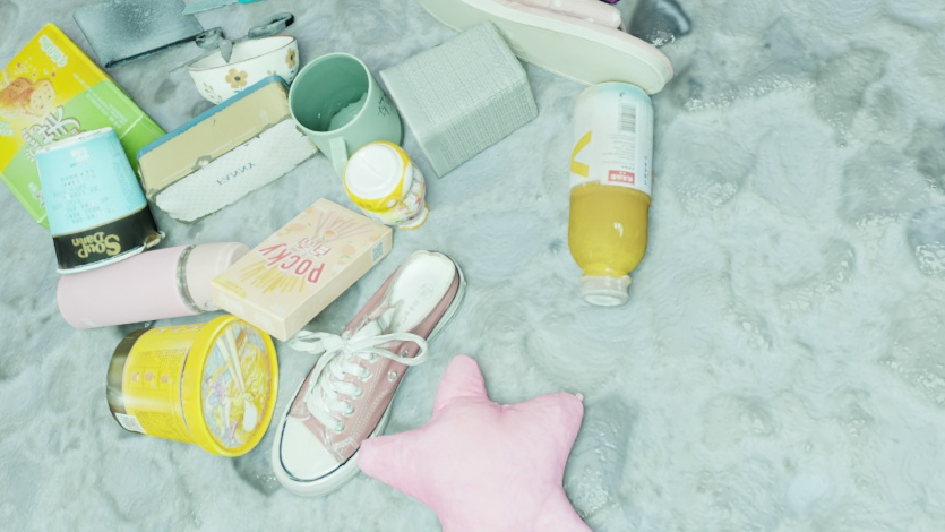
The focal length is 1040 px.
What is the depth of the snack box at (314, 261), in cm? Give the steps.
Endpoints: (242, 319), (362, 215)
Real size ~ 14.2 cm
Size in pixels = sqrt((362 - 242)**2 + (319 - 215)**2) = 159 px
Depth = focal length * real size / size in pixels = 1040 * 14.2 / 159 = 92.9 cm
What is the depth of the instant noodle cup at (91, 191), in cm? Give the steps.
Endpoints: (74, 135), (116, 262)
Real size ~ 13.0 cm
Size in pixels = sqrt((116 - 74)**2 + (262 - 135)**2) = 134 px
Depth = focal length * real size / size in pixels = 1040 * 13.0 / 134 = 100.9 cm
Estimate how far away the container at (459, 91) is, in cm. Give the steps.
Endpoints: (406, 127), (522, 64)
Real size ~ 12.2 cm
Size in pixels = sqrt((522 - 406)**2 + (127 - 64)**2) = 132 px
Depth = focal length * real size / size in pixels = 1040 * 12.2 / 132 = 96.1 cm
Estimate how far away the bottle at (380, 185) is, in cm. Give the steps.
Endpoints: (385, 140), (386, 225)
Real size ~ 7.5 cm
Size in pixels = sqrt((386 - 385)**2 + (225 - 140)**2) = 85 px
Depth = focal length * real size / size in pixels = 1040 * 7.5 / 85 = 91.8 cm
